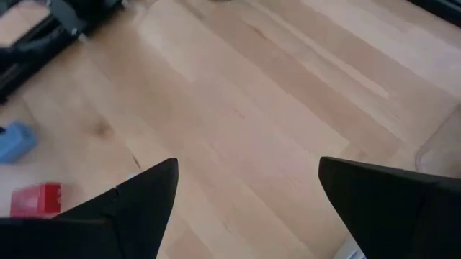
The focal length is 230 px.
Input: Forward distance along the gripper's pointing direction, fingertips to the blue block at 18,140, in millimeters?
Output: 247 millimeters
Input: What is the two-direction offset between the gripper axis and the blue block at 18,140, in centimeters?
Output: left: 35.3 centimeters, down: 9.4 centimeters
